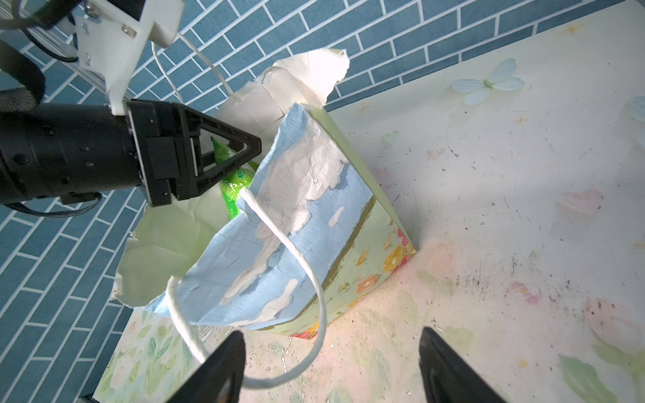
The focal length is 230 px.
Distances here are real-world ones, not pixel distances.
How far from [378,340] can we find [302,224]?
0.718 feet

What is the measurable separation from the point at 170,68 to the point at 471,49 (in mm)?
754

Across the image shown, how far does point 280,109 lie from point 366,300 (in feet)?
0.920

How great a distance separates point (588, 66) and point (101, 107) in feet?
2.023

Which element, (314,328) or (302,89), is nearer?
(302,89)

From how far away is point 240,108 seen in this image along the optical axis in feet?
0.893

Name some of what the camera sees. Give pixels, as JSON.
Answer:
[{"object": "white cord handle", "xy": [307, 271]}, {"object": "green chip bag", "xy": [231, 195]}]

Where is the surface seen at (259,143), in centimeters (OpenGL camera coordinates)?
(-6.4, 5.8, -21.9)

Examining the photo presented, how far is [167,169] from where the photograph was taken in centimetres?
16.9

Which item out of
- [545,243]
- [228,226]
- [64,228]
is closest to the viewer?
[228,226]

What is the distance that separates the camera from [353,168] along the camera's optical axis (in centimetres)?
20.6

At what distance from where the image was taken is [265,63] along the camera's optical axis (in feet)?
1.879

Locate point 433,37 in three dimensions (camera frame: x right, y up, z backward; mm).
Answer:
(226, 335, -475)

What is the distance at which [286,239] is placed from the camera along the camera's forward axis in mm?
143

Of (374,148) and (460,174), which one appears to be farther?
(374,148)

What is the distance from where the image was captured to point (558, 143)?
1.064 feet

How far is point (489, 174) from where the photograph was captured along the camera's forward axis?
35.0 cm

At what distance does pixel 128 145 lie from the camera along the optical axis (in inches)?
6.28
